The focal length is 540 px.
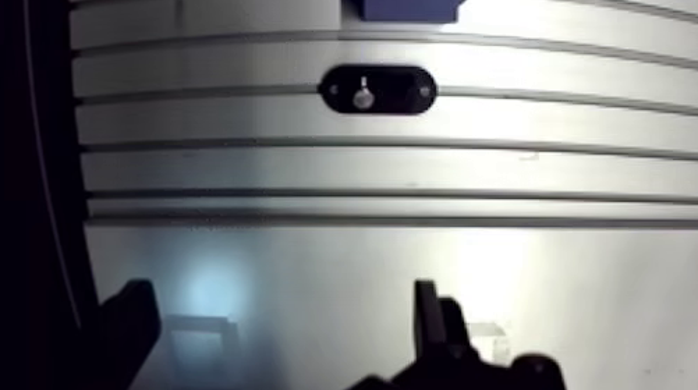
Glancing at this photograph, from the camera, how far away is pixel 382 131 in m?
0.500

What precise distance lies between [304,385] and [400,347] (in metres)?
0.118

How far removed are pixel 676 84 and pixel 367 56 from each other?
321 mm

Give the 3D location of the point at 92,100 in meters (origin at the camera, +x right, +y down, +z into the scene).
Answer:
(-0.265, -0.100, 0.501)

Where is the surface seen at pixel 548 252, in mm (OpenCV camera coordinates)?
(204, 58, 519)

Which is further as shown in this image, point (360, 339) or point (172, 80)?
point (360, 339)

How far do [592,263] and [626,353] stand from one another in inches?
5.44

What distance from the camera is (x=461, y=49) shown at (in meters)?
0.474

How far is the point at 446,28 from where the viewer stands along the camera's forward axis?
47.0cm

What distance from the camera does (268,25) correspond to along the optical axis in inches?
18.64

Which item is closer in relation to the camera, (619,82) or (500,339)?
(619,82)

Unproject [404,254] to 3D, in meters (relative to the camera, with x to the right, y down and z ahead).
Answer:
(0.055, 0.058, 0.523)

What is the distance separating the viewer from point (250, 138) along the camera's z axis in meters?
0.505

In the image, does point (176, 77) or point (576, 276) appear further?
point (576, 276)

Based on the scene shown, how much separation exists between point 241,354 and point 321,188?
20.7 centimetres

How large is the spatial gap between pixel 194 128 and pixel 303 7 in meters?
0.155

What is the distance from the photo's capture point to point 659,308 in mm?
534

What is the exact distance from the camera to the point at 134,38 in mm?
478

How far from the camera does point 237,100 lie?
1.622ft

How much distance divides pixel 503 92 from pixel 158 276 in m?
0.397

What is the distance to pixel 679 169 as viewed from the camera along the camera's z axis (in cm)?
49.7
